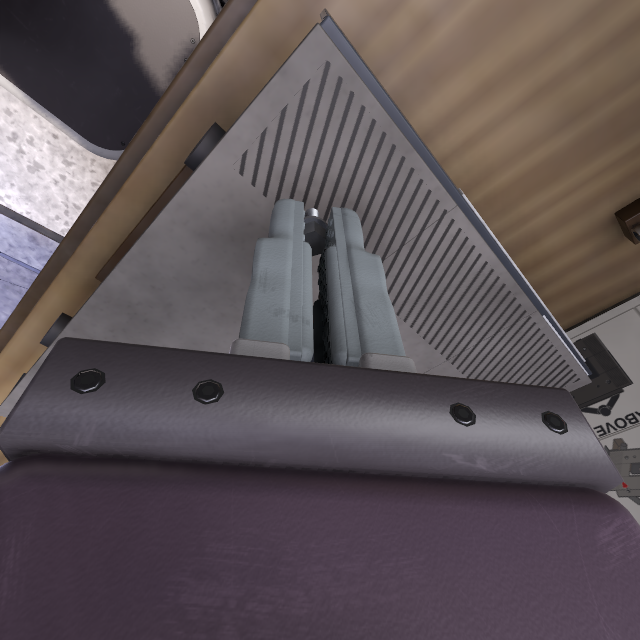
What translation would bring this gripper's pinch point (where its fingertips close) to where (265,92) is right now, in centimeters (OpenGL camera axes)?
(-1.8, 5.8, -0.3)

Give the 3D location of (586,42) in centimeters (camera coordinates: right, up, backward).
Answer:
(15.2, 15.8, -22.1)

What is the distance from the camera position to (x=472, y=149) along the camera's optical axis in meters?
0.26

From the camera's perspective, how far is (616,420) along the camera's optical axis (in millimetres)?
341

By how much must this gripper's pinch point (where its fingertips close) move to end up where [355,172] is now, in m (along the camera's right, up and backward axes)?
(0.019, 0.034, -0.025)

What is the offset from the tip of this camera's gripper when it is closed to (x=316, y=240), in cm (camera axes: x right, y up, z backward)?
(0.2, -0.3, 0.6)

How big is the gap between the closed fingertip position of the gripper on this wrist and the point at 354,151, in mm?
49

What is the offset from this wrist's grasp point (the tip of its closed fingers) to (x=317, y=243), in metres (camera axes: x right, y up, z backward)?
(0.002, -0.004, 0.005)

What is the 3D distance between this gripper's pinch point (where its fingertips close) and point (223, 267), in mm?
76

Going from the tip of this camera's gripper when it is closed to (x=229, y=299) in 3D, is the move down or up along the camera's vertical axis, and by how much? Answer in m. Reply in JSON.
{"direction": "down", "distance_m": 0.020}

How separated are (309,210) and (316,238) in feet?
0.07

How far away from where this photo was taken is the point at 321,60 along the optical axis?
5.78 inches

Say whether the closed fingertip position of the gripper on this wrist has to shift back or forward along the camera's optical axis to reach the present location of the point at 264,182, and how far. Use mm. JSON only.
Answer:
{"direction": "forward", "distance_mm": 28}

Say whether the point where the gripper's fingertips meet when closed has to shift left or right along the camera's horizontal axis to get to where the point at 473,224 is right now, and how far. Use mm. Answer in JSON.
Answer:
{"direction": "right", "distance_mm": 83}

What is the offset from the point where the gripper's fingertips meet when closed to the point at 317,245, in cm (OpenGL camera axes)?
(0.2, -0.4, 0.5)

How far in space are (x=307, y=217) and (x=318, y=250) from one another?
0.01 m

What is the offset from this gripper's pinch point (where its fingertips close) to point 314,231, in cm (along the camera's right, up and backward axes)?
(0.1, 0.0, 0.9)

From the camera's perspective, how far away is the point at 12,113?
38.71 inches

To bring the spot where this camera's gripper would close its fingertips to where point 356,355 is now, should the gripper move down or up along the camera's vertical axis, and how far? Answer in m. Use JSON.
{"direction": "down", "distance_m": 0.040}
